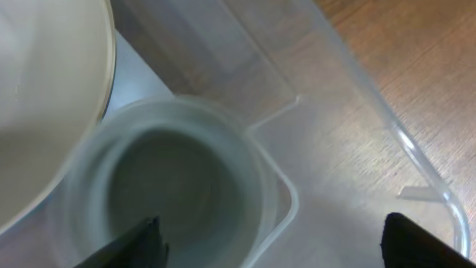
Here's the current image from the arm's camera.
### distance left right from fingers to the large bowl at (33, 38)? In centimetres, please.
left: 14 centimetres

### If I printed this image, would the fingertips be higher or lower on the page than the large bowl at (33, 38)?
lower

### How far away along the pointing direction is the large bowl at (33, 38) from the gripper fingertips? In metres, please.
0.11 metres

